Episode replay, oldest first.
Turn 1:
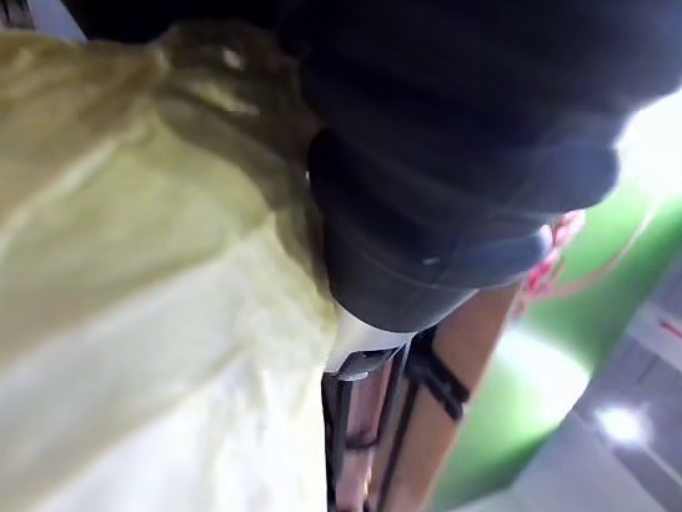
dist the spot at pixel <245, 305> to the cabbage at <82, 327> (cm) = 3.8
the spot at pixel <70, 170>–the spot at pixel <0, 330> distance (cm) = 3.9
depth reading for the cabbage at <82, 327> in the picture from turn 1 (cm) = 7.1
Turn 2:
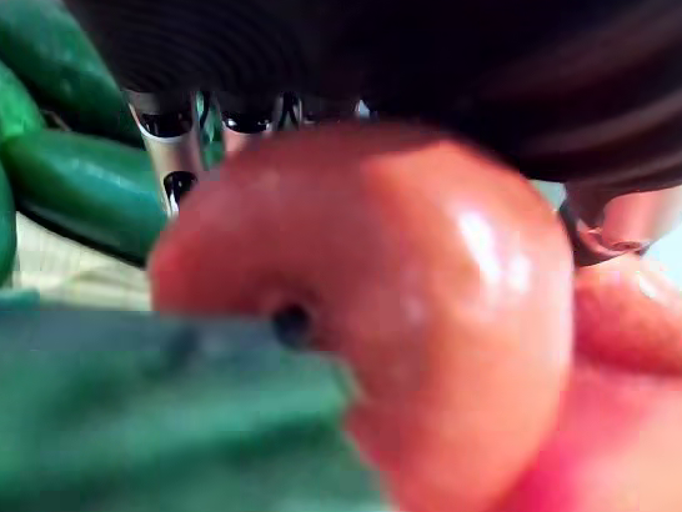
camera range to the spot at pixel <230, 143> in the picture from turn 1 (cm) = 11.2
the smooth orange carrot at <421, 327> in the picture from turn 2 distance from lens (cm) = 7.5
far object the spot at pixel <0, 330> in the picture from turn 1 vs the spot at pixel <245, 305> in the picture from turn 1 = spot at pixel <245, 305> in the picture from turn 1
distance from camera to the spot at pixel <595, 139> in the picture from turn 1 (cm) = 8.0
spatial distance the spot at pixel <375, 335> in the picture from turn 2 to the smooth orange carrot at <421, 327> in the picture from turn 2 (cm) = 1.0
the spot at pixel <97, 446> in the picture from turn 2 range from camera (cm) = 7.0
